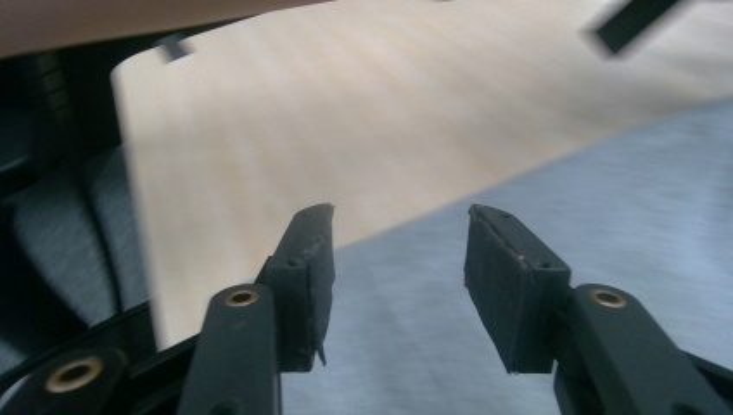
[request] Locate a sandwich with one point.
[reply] not in this picture
[request] Point to any grey fabric, then give the depth in centimeters.
[reply] (560, 189), 19.6 centimeters
